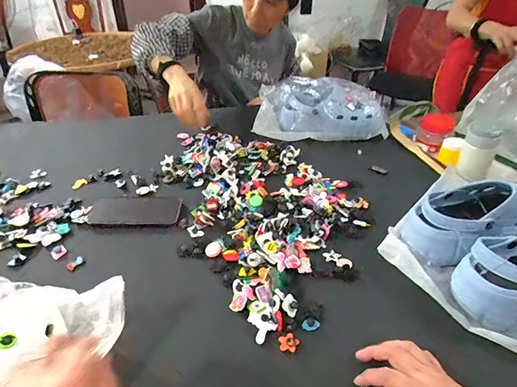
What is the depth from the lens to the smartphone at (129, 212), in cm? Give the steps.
Edge pixels: (90, 211), (181, 211)
Real span across the line of sight ~ 17.2 cm
Span in pixels = 181 - 90 = 91 px
Focal length ~ 350 px
Distance from the camera = focal length * real span / span in pixels = 350 * 17.2 / 91 = 66.2 cm
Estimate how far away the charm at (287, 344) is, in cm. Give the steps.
Edge pixels: (277, 341), (300, 341)
Real span across the line of sight ~ 2.8 cm
Span in pixels = 300 - 277 = 23 px
Distance from the camera = focal length * real span / span in pixels = 350 * 2.8 / 23 = 42.6 cm
